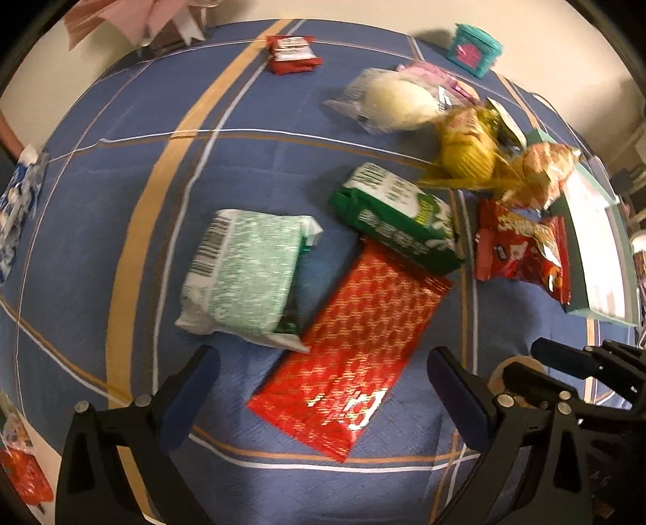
Input: How far is the flat red foil packet at 355,347 from me, looking through this camera, in millimetres? Roughly is fine.
Output: 123
Input: For this image, determine the depth of the surface at 242,299. [millimetres] Roughly is fine.
Output: 106
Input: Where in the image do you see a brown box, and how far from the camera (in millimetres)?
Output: Not in this picture.
Input: What's the depth of the pale green wrapper at 246,275 in this frame, in millimetres? Roughly is fine.
Output: 109
